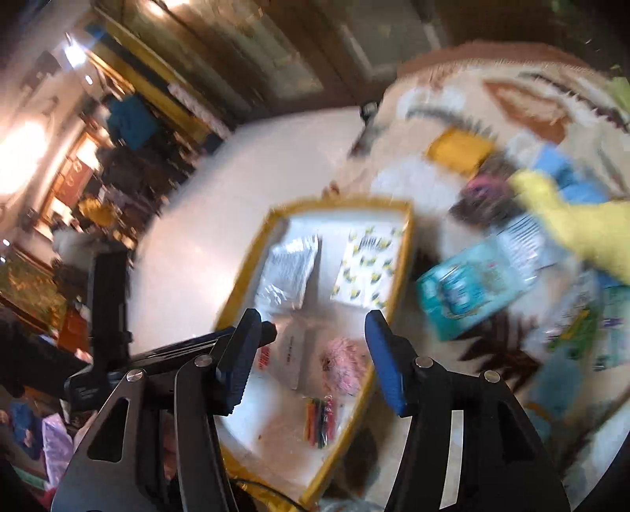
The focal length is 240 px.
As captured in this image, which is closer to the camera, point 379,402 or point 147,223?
point 379,402

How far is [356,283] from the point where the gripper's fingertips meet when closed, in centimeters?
8.0

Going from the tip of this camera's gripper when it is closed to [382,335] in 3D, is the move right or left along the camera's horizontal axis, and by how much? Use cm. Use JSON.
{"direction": "right", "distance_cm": 2.8}

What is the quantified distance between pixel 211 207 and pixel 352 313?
1.614 meters

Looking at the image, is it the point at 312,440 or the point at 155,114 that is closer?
the point at 312,440

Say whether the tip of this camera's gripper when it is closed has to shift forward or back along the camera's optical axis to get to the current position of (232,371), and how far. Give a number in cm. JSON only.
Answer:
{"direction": "back", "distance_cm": 5.4}

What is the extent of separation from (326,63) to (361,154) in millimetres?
1090

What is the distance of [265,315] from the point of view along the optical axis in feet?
0.866

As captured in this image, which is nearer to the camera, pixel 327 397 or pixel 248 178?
pixel 327 397

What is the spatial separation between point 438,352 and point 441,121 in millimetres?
272

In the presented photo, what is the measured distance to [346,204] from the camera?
229 millimetres

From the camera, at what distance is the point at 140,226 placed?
2.658m

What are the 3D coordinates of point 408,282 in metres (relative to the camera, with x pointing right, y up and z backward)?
(0.080, -0.021, -0.189)

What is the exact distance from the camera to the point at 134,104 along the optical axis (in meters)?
1.593

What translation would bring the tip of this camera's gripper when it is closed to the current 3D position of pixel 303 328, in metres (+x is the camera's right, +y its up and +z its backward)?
(-0.010, -0.034, -0.106)

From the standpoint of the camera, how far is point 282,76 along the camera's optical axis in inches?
48.35

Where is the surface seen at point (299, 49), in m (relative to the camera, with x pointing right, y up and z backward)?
(-0.067, 1.108, -0.935)

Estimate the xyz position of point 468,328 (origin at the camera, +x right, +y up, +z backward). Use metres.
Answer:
(0.115, -0.052, -0.146)

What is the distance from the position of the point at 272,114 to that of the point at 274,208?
5.948ft

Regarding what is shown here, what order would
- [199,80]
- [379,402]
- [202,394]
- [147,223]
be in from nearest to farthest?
[202,394], [379,402], [199,80], [147,223]

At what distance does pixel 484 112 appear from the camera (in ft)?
0.686

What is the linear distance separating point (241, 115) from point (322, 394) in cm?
244.6

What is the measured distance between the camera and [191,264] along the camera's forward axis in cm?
139.3

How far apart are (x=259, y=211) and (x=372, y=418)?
44.27 inches

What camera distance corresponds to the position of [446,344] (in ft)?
0.531

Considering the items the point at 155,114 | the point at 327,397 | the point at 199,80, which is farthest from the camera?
the point at 155,114

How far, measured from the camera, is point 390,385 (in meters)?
0.075
